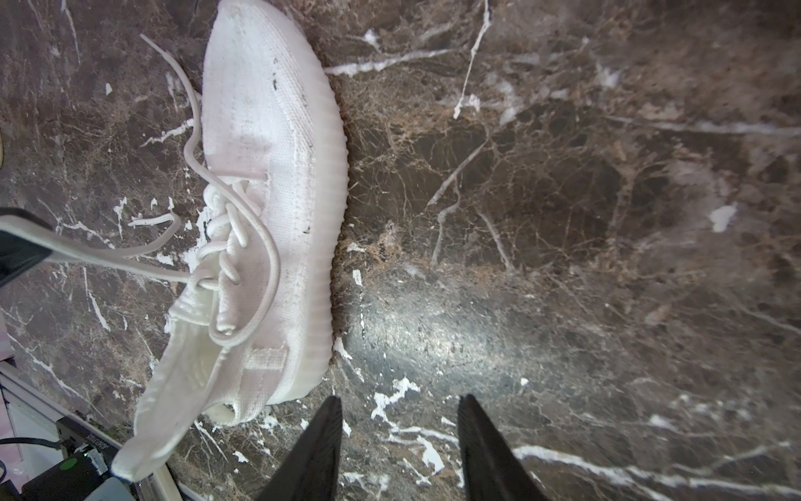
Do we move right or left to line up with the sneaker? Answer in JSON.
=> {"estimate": "left"}
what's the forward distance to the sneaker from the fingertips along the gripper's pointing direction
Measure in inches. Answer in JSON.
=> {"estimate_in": 2.4}
